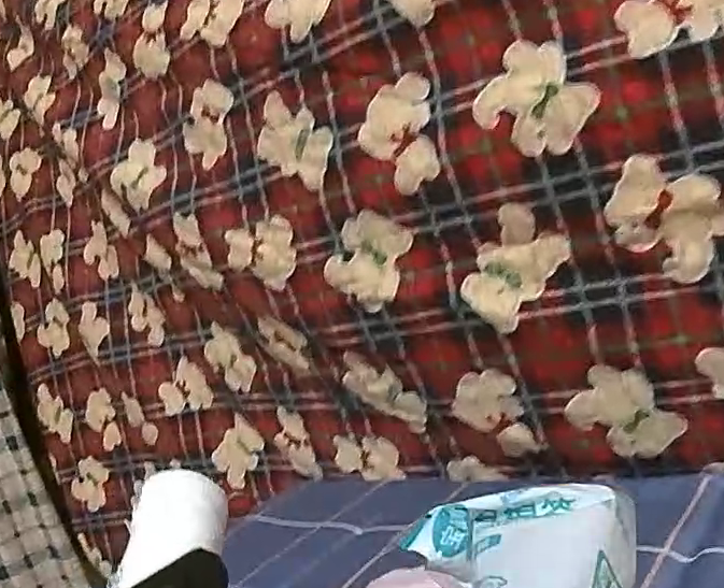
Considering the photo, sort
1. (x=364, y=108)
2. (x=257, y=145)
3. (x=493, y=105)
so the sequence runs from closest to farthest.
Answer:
(x=493, y=105) → (x=364, y=108) → (x=257, y=145)

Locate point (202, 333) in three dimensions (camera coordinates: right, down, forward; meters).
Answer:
(-0.165, 0.035, 0.671)

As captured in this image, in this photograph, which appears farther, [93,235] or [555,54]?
[93,235]

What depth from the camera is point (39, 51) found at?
0.72 m

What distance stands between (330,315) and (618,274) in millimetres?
222

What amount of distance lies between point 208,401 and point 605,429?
44.1 cm

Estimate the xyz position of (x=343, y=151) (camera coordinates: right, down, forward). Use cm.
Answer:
(-1.6, -10.1, 46.1)

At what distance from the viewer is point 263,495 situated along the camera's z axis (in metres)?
0.68

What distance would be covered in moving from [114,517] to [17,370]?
0.26 metres

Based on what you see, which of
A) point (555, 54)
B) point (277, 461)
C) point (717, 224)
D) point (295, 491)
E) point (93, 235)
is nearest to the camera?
point (717, 224)

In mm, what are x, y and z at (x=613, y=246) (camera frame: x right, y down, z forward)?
(143, -31, 364)

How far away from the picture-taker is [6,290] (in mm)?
877

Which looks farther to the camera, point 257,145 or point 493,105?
point 257,145

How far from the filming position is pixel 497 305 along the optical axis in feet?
1.36

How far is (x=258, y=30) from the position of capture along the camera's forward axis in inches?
19.17

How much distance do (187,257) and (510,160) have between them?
322mm

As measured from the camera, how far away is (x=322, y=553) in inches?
17.22

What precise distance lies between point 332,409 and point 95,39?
467 millimetres

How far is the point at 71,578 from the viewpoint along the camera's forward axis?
840mm

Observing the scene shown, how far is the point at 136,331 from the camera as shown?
0.74 metres

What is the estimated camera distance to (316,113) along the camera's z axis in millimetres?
471

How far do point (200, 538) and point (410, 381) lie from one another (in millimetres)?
302
